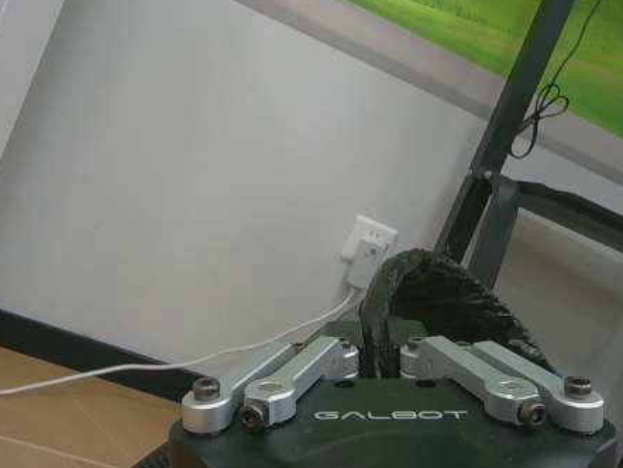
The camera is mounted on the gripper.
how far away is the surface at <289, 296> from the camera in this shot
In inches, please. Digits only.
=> 40.4
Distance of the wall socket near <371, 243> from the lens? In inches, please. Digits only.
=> 39.7
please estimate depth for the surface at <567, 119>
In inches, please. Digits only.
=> 41.0
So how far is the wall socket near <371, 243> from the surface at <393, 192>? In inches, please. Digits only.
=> 4.1
